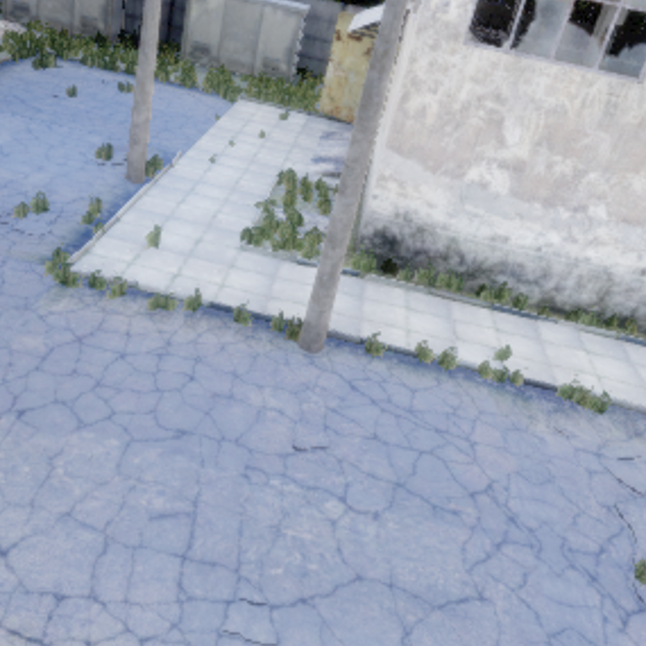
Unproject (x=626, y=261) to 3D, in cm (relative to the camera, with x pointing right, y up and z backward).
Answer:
(687, 141, -1706)

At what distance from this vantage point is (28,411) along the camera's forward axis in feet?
34.1

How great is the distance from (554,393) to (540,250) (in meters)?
4.11

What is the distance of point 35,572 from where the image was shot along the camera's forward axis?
811 centimetres

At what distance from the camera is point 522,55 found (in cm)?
1532

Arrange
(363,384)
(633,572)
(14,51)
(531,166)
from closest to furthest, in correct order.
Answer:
(633,572), (363,384), (531,166), (14,51)

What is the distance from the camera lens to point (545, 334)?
652 inches

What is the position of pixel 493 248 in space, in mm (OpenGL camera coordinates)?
(3903, 1757, -17176)

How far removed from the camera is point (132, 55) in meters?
31.7

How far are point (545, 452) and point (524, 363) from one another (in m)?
2.96

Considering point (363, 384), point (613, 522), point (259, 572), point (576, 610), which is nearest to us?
point (259, 572)

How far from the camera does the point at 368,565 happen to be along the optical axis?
9.42m

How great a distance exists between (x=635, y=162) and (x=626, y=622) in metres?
10.1

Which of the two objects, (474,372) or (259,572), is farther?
(474,372)

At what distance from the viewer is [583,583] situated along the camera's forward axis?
33.0 ft

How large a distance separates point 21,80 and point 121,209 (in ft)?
39.9

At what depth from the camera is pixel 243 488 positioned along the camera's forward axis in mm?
10090

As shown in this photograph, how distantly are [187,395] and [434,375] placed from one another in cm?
489

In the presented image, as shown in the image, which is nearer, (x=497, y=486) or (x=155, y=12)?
(x=497, y=486)

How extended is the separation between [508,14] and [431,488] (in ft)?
87.1

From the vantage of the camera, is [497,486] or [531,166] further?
[531,166]

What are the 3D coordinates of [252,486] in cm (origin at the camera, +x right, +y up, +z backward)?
(-101, -228, -1018)

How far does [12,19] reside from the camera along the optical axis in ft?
112
